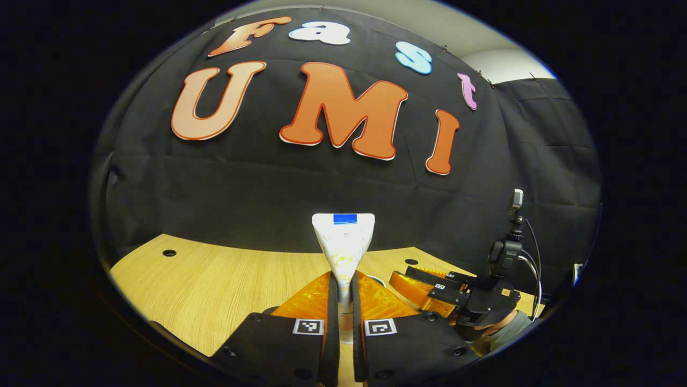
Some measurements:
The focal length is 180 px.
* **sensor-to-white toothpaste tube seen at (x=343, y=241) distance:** 5 inches.
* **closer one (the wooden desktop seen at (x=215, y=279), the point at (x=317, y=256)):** The wooden desktop seen at (x=215, y=279).
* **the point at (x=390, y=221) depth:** 26 inches.
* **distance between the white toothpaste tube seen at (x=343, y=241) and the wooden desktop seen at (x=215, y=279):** 19 inches.
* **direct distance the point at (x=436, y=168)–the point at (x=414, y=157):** 6 inches.
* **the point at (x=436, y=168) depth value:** 25 inches.
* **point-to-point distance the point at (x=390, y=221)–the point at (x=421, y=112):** 20 inches.
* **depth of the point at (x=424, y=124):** 22 inches.
